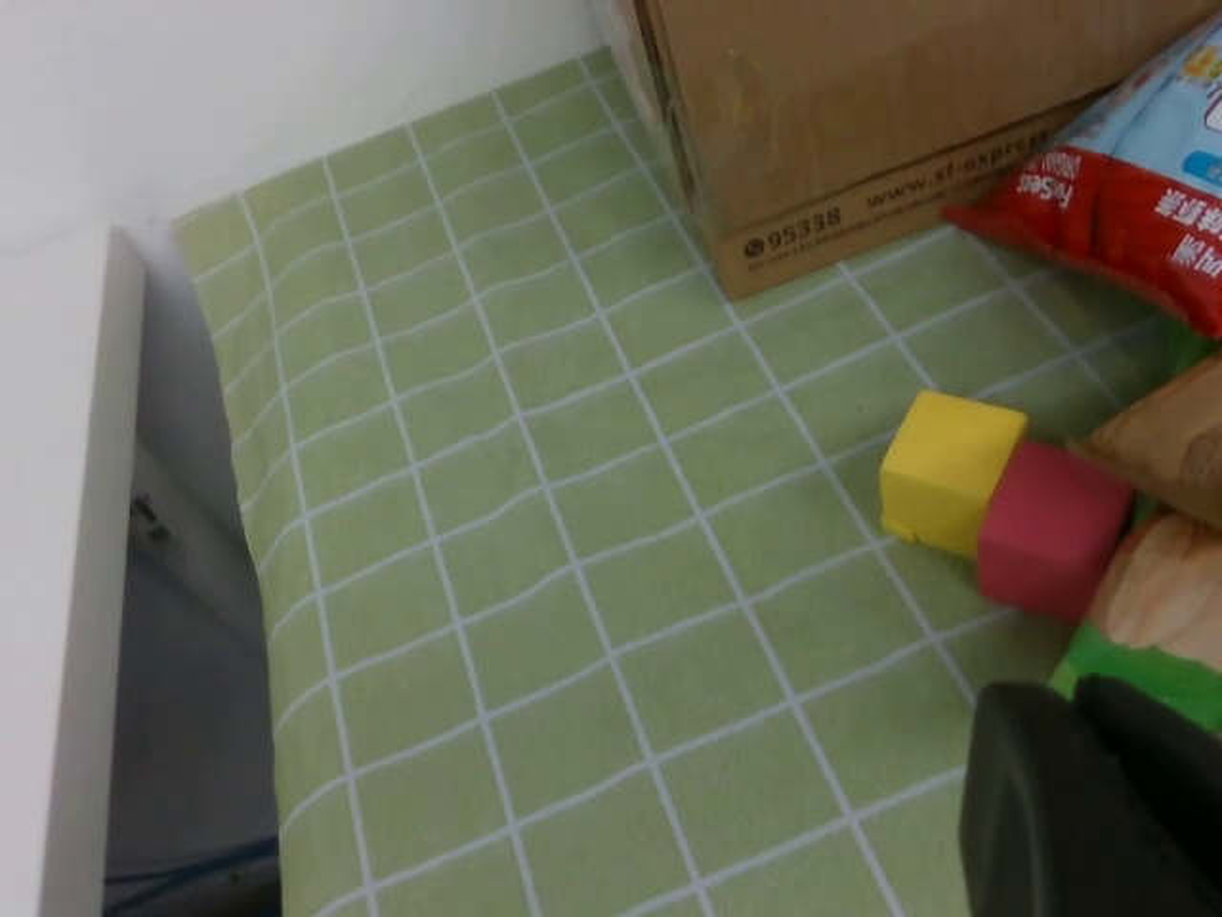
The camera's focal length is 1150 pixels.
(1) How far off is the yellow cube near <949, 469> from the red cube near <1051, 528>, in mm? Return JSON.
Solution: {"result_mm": 36}
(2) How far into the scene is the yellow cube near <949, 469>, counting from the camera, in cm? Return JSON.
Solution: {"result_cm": 36.1}
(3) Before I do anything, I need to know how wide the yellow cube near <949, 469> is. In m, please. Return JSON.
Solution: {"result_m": 0.035}
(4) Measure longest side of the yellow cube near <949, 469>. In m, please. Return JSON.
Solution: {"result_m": 0.050}
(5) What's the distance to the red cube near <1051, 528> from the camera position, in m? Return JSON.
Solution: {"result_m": 0.338}
